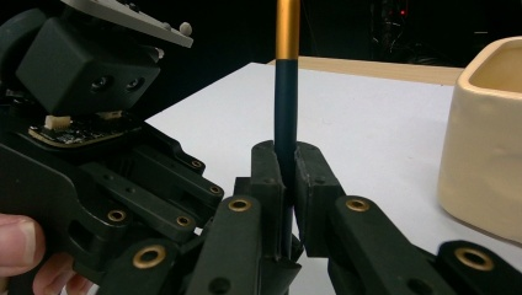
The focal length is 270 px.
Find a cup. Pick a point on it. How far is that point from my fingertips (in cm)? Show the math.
Where the fingertips would meet: pixel (281, 162), depth ~ 11.2 cm
Cup: pixel (486, 123), depth ~ 14.4 cm
Ahead = object depth - fingertip depth = 14.4 - 11.2 = 3.2 cm
Right of the fingertips ~ 11.4 cm
Down from the fingertips ~ -1.9 cm
Total distance = sqrt(ahead**2 + right**2 + down**2) = sqrt(3.2**2 + 11.4**2 + (-1.9)**2) = 12.0 cm
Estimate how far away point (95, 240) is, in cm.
8.4
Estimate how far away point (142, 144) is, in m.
0.142
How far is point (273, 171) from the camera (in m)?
0.070
